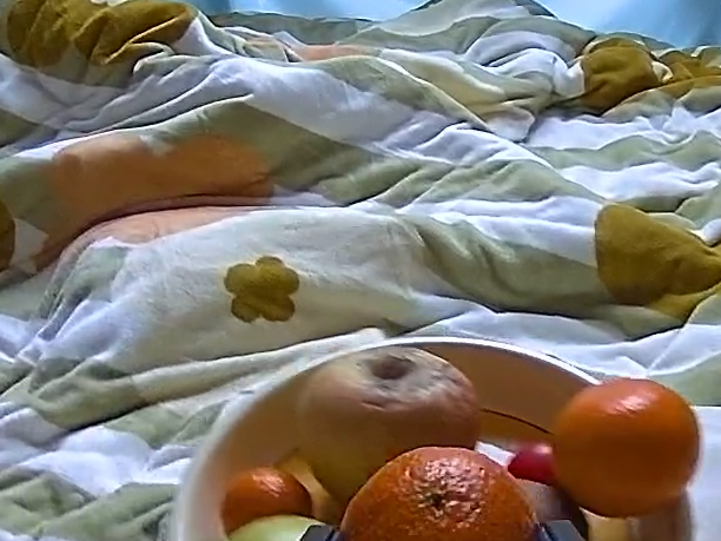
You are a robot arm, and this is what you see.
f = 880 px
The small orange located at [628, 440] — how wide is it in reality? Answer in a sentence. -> The width of the small orange located at [628, 440] is 5.3 centimetres.
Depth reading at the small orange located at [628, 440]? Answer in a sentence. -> Relative to the camera, the small orange located at [628, 440] sits at a depth of 30.0 centimetres.
